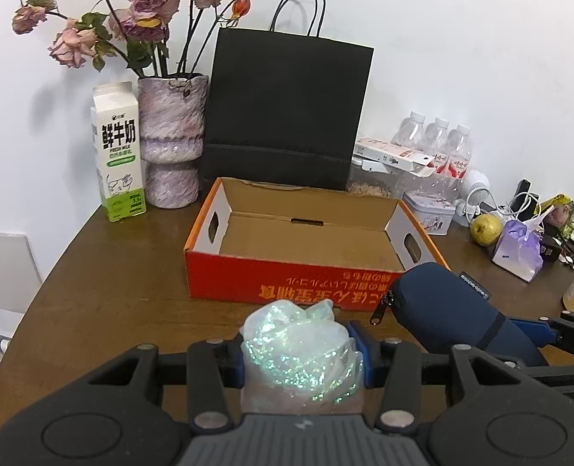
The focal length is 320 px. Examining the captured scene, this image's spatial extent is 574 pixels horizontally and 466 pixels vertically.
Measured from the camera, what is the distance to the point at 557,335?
0.476 feet

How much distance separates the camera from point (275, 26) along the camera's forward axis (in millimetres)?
505

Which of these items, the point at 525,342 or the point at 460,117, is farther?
the point at 460,117

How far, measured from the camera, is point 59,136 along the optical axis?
1.831 feet

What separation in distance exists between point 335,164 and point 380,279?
24.9cm

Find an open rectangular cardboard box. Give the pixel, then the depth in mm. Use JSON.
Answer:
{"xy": [307, 237], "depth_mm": 530}

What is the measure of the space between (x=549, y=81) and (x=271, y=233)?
31.90 inches

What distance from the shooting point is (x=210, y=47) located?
0.52 meters

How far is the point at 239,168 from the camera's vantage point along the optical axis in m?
0.53

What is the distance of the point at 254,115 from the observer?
0.49 meters

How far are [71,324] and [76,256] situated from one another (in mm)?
142

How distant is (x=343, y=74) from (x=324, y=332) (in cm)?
45.0

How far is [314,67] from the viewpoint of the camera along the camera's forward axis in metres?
0.45

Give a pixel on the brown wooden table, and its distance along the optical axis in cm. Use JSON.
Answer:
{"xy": [115, 288], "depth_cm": 36.4}

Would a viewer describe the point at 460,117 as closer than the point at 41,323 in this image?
No

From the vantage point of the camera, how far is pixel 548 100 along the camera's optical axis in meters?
0.57

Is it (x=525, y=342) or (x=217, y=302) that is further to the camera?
(x=217, y=302)

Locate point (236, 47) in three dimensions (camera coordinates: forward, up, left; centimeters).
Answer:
(43.6, 29.3, 8.3)

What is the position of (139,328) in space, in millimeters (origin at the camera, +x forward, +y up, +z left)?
(318, -105, 166)
